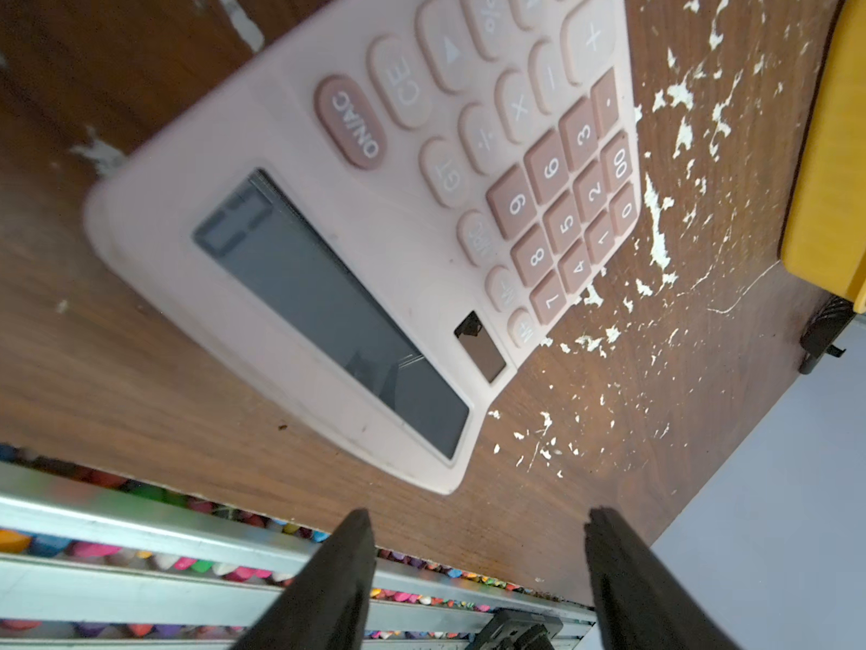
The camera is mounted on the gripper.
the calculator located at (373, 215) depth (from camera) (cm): 8.5
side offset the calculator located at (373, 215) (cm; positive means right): -2.4
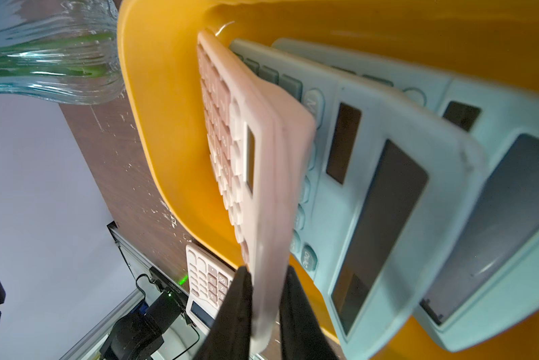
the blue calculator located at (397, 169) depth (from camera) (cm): 7.1
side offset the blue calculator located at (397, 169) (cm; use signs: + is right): 4.1
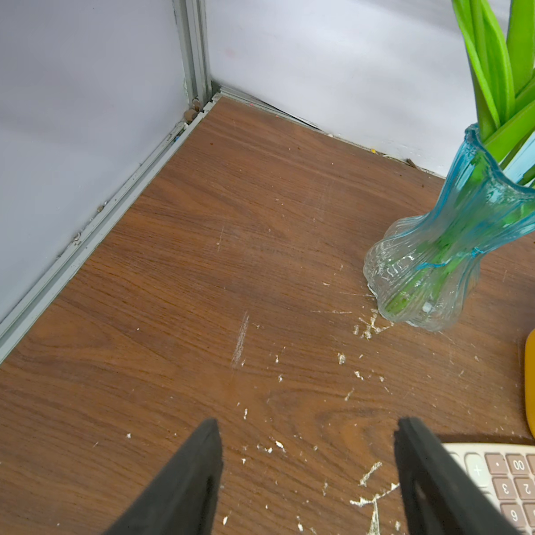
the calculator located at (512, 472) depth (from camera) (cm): 26.5
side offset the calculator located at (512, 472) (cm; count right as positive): 18.4
